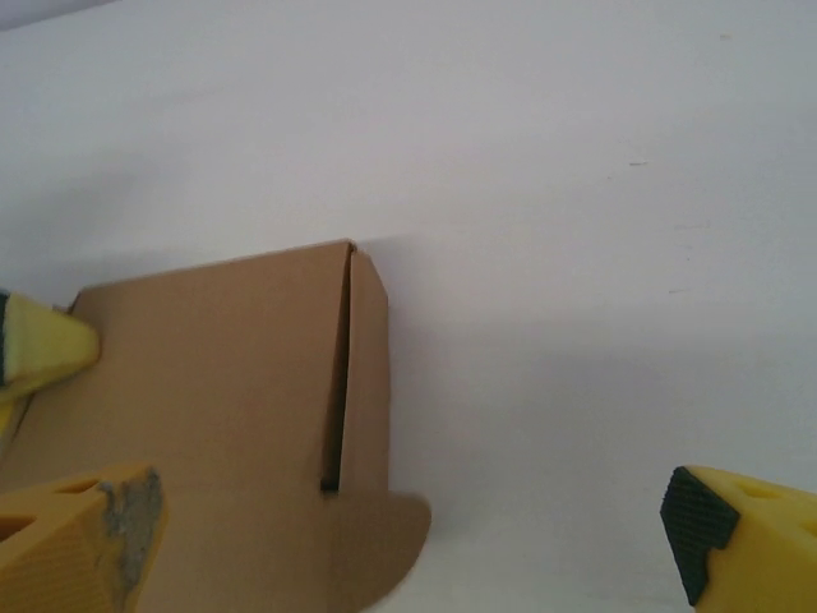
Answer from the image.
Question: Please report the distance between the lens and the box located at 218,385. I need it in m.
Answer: 0.192

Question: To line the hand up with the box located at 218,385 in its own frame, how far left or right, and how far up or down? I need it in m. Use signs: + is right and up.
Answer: (-0.076, -0.039)

